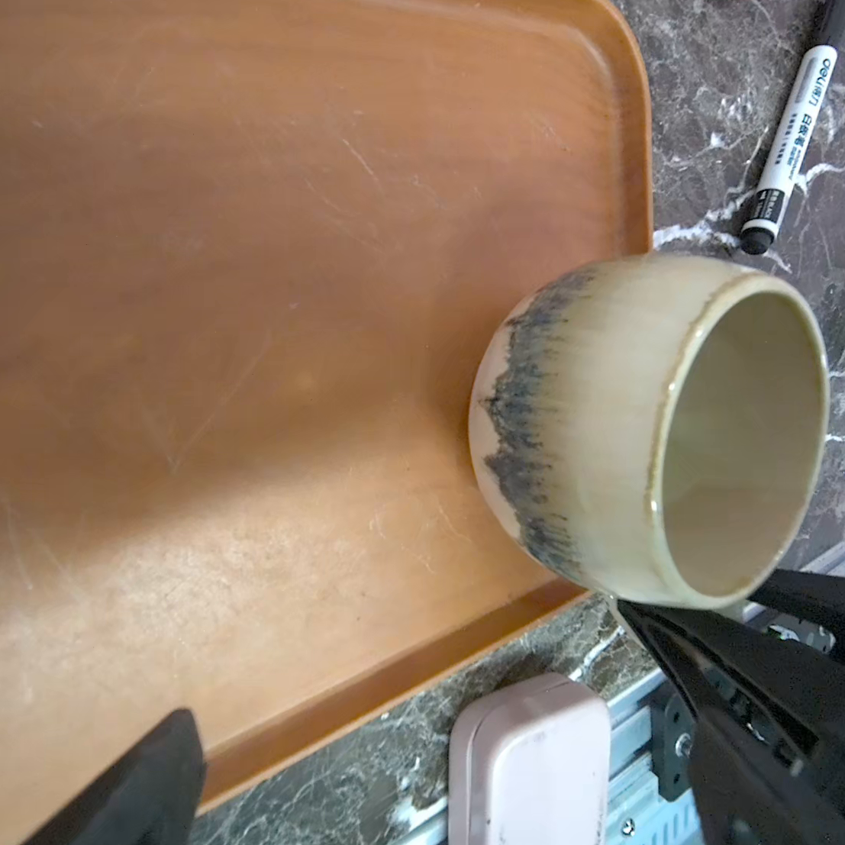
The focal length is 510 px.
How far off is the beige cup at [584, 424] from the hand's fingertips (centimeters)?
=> From the end effector fingertips to the beige cup at [584, 424] it is 7.4cm.
